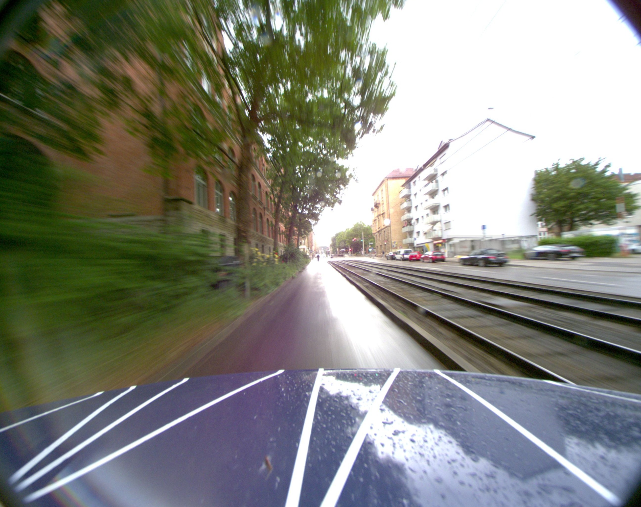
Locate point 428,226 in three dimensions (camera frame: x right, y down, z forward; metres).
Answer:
(18.35, -5.08, 38.62)

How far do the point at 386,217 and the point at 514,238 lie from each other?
89.3 feet

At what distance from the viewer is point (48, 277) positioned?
2.27m

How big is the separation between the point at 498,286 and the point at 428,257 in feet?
72.6

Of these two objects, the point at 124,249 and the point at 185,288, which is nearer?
the point at 124,249

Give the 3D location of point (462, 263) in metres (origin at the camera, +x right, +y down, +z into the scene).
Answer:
(13.65, 0.73, 21.82)

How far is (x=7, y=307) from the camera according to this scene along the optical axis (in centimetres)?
204

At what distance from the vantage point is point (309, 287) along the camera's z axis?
454 inches

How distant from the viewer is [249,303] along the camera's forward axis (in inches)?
283

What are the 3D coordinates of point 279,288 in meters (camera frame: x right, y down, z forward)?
(-1.92, 1.48, 10.28)

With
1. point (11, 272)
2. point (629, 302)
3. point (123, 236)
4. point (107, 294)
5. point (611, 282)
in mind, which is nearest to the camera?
point (11, 272)

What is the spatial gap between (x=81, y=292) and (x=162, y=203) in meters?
12.2

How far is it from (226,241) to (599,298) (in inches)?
783

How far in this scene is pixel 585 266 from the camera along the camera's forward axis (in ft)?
46.2

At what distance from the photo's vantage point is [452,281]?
9.73 m

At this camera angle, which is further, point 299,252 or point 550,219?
point 550,219

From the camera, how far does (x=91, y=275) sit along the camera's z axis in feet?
9.23

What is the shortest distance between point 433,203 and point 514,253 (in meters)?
14.7

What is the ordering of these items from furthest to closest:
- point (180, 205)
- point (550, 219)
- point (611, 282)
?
1. point (550, 219)
2. point (180, 205)
3. point (611, 282)

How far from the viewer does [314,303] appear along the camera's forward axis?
25.3ft

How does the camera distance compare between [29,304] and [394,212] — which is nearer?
[29,304]

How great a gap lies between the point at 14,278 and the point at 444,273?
49.2 ft

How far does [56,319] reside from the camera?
224cm
